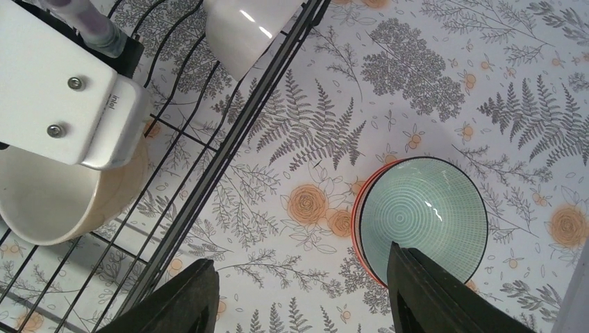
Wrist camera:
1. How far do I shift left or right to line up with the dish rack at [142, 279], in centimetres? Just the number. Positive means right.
-7.6
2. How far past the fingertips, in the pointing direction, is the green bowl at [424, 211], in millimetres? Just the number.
168
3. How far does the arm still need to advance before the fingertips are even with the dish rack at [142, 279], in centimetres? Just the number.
3.1
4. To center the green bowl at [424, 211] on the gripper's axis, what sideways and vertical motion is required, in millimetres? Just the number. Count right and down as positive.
(+115, +85)
